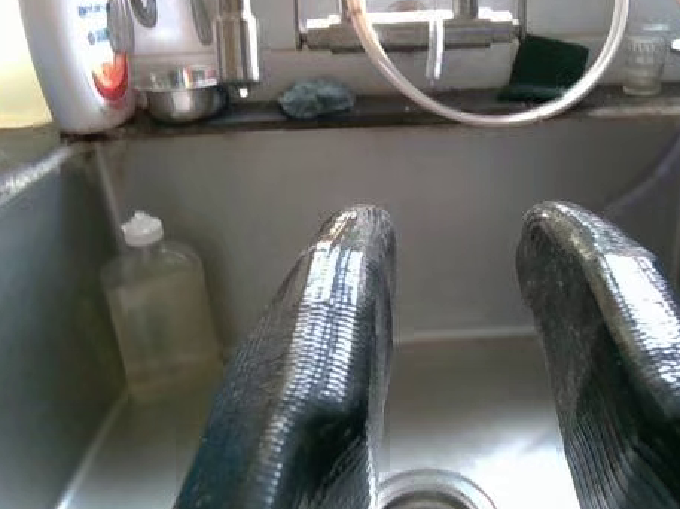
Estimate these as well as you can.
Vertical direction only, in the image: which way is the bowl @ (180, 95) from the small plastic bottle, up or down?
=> up
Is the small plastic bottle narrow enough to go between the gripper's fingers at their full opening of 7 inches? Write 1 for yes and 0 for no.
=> 1
